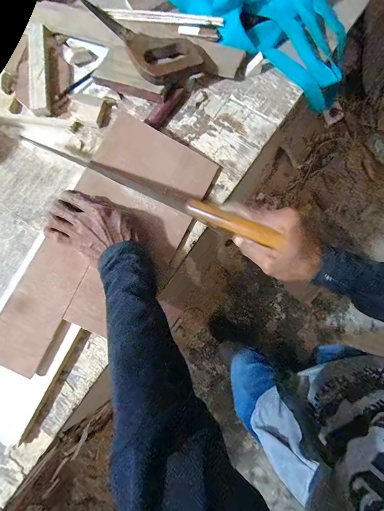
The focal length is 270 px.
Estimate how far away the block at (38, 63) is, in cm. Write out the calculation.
Edge pixels: (38, 23), (39, 116)
True span ≈ 16.8 cm
Span in the image = sqrt((39 - 38)^2 + (116 - 23)^2) = 93 px
Depth = focal length * true span / span in the image = 270 * 16.8 / 93 = 48.8 cm
